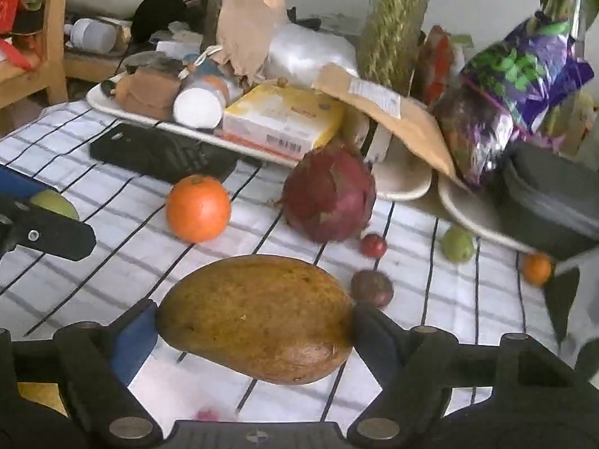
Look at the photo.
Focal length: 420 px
Is the sign of range_to(the small red fruit seen at (375, 247)) minus range_to(the mango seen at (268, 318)) negative or positive?

positive

Tearing strips off a print of this image starting at its bottom, which of the mango or the orange seen at (197, 209) is torn away first?

the mango

Suppose a toss meant for the small red fruit seen at (375, 247) hit the orange seen at (197, 209) instead. Did it go wide to the right or left of the target, as seen by the camera?

left

Which way, right or left in the image, would the orange seen at (197, 209) be shoved if the small red fruit seen at (375, 247) were pushed straight into it?

left

If you crop this photo from the bottom edge upward, is the orange seen at (197, 209) the last of the two to be cut away, compared with the mango?

yes

Suppose a radar at the camera lens pinged once. Would the echo off the mango arrive before the echo off the dragon fruit seen at (331, 189)?

yes

